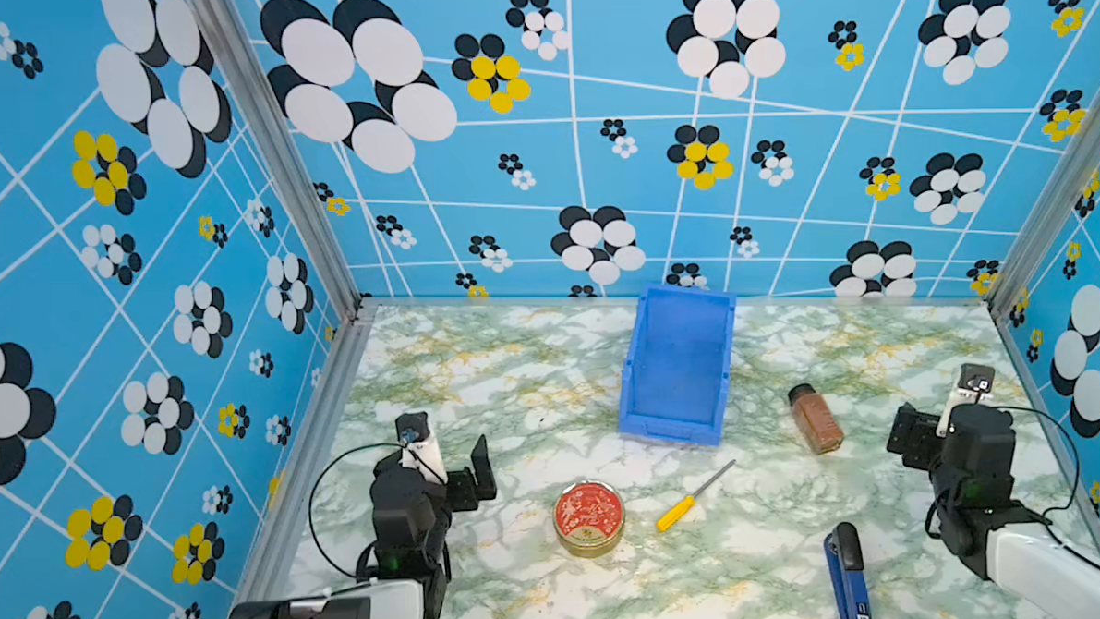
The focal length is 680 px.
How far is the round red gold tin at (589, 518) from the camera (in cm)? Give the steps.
Edges: (560, 489), (618, 546)
True span: about 11.1 cm
Span in pixels = sqrt((618 - 560)^2 + (546 - 489)^2) = 81 px
Distance = focal length * true span / span in pixels = 680 * 11.1 / 81 = 93.2 cm
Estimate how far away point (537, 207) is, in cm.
110.1
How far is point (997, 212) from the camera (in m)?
1.113
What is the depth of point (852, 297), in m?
1.270
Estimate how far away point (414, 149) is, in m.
1.032
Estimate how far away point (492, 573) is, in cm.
91.4
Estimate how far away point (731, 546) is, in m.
0.931
